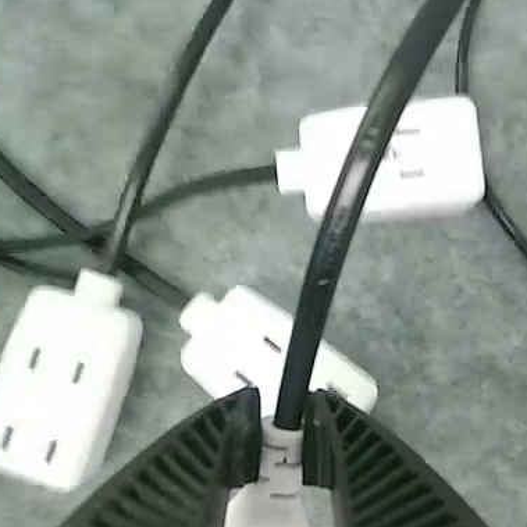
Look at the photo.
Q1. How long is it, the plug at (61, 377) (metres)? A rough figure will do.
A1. approx. 0.06 m

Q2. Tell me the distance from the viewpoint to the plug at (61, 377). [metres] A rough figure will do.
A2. approx. 0.16 m

